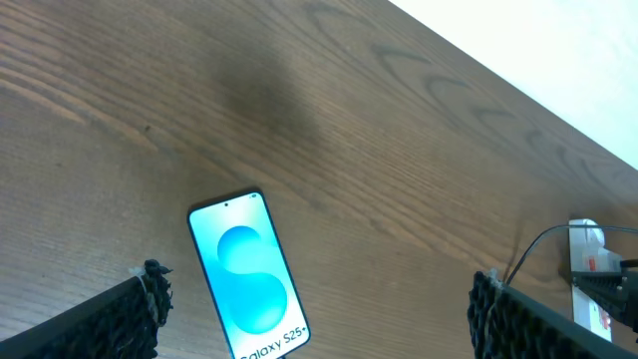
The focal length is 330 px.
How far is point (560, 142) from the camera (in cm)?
61.9
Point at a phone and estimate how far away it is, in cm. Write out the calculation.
Location: (242, 259)
Opposite edges: (210, 290), (286, 264)
Span in pixels = √((286 − 210)² + (290 − 264)²) = 80 px
Physical span ≈ 7.3 cm
Depth = focal length × physical span / span in pixels = 330 × 7.3 / 80 = 30.1 cm
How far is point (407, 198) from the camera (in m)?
0.42
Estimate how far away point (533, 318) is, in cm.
7.2
